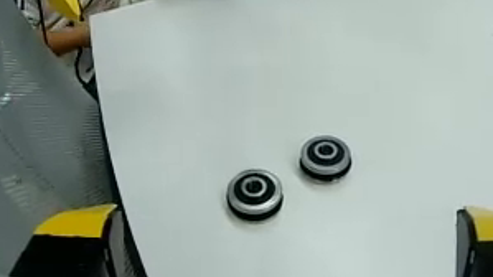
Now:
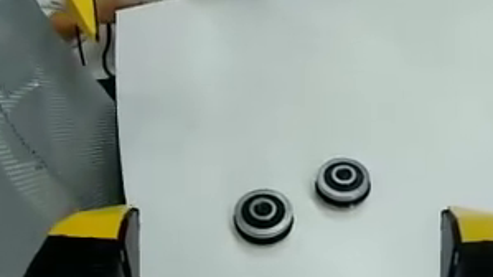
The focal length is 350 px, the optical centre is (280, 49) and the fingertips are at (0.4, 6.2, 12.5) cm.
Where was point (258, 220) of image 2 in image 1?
[249, 197]
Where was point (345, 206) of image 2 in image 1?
[329, 180]
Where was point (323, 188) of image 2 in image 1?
[308, 164]
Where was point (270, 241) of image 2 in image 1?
[262, 217]
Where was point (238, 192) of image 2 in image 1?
[228, 173]
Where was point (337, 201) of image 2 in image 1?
[321, 176]
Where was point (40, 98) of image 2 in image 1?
[25, 102]
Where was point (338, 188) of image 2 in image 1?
[322, 163]
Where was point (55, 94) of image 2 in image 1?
[38, 98]
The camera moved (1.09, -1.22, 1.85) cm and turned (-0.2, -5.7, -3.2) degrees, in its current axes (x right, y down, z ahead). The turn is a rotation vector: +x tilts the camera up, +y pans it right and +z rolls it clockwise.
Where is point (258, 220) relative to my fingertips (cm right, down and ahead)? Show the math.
In image 1: (249, 197)
Lens distortion: too large to triangulate
Estimated depth ≈ 22.2 cm
Right of the camera ≈ -1.5 cm
Down from the camera ≈ 11.8 cm
Offset = (right, down, depth) - fingertips = (-1.5, 11.8, 22.2) - (0.4, 6.2, 12.5) = (-1.9, 5.6, 9.7) cm
Would closing now pinch that exact spot? no
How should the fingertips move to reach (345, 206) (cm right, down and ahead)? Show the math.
In image 1: (329, 180)
Lens distortion: too large to triangulate
Estimated depth ≈ 24.6 cm
Right of the camera ≈ 5.0 cm
Down from the camera ≈ 12.1 cm
Offset = (right, down, depth) - fingertips = (5.0, 12.1, 24.6) - (0.4, 6.2, 12.5) = (4.6, 5.9, 12.1) cm
Would closing now pinch that exact spot? no
